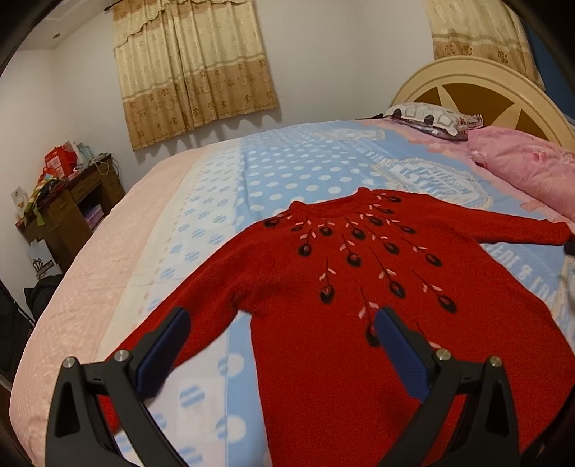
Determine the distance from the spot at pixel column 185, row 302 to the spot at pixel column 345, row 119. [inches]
~95.2 in
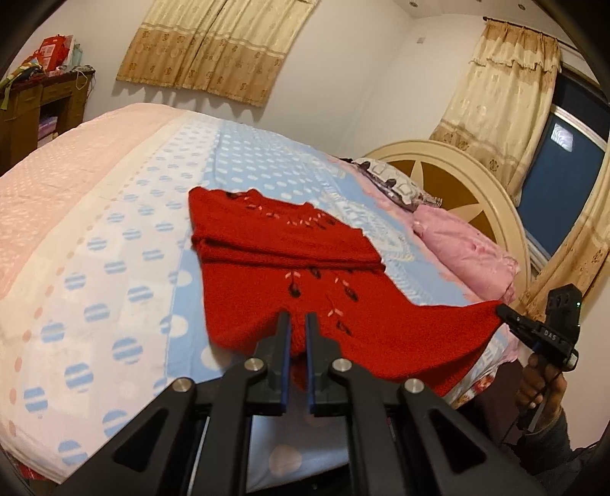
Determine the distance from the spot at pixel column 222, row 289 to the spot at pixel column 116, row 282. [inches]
~5.2 in
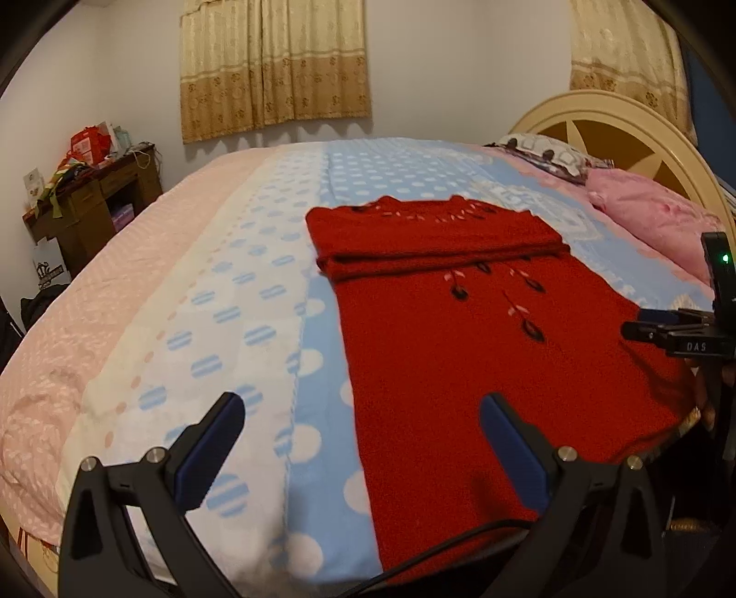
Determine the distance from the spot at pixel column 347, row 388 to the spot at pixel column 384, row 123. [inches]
~92.7 in
